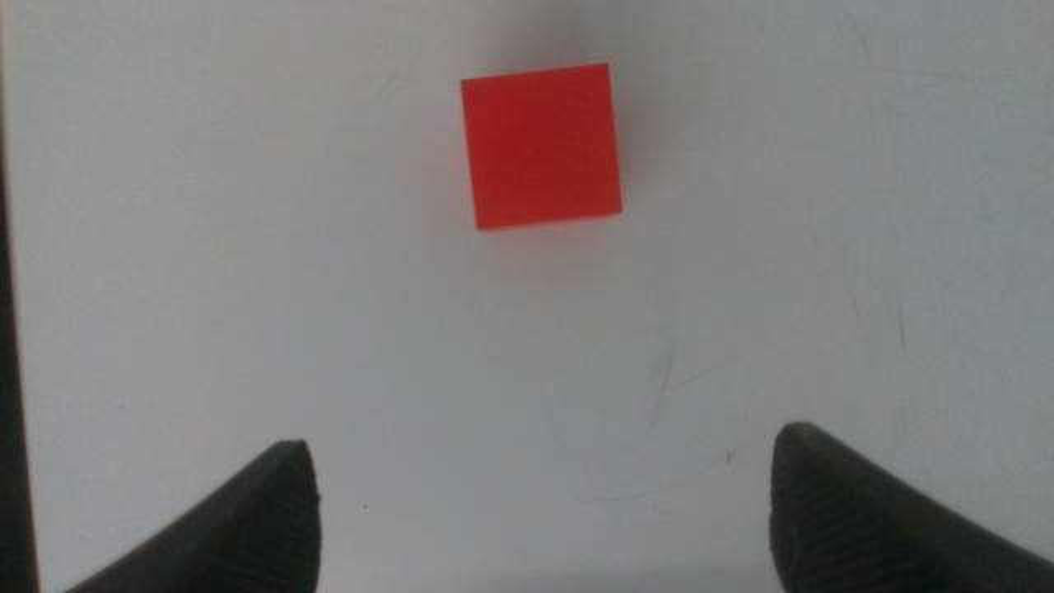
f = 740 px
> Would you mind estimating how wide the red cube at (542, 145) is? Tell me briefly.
Best guess: 0.048 meters.
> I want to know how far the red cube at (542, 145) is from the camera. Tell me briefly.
Looks like 0.242 meters.
